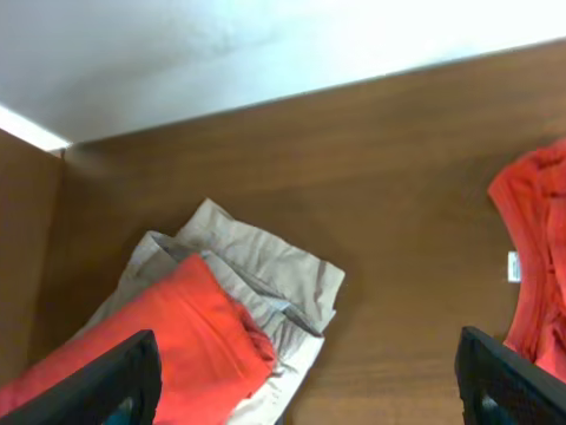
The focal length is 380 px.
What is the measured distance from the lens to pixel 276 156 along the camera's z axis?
57.4 cm

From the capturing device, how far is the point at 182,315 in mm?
395

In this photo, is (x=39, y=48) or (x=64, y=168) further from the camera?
(x=64, y=168)

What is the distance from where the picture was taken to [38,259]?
66.7cm

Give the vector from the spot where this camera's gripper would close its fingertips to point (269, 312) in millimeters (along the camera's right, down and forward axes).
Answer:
(-21, 82, 354)

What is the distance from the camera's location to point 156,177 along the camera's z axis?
0.645 metres

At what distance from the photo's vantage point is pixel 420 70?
0.531 meters

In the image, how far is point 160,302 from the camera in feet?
1.320

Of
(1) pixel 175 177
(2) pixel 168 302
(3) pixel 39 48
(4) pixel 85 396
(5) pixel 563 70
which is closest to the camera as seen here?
(4) pixel 85 396

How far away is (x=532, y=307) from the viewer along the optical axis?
0.393 metres

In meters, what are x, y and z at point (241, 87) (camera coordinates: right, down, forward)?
(-0.062, -0.188, 0.585)

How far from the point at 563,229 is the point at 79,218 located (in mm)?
705

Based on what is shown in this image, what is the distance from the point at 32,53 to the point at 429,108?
0.535 m

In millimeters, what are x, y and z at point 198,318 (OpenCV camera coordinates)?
(-84, 106, 392)

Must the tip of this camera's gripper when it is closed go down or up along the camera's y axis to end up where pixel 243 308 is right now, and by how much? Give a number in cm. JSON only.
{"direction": "down", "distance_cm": 7.6}

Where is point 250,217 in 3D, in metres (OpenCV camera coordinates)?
(-0.045, 0.008, 0.557)

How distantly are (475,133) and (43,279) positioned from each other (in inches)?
27.81

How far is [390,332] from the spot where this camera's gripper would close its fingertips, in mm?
384

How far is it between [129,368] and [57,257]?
680mm

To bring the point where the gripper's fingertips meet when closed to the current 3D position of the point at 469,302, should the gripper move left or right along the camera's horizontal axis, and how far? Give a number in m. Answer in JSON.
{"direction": "right", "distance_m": 0.207}

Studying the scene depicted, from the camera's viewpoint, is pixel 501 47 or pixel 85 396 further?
pixel 501 47

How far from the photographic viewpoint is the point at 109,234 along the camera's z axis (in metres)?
0.643

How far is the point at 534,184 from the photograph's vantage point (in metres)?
0.410

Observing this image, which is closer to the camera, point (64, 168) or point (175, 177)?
point (175, 177)

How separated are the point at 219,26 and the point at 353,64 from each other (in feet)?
0.609

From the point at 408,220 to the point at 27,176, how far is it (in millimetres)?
623

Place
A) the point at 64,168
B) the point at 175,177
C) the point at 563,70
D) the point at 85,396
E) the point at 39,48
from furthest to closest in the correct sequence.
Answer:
the point at 64,168
the point at 175,177
the point at 39,48
the point at 563,70
the point at 85,396
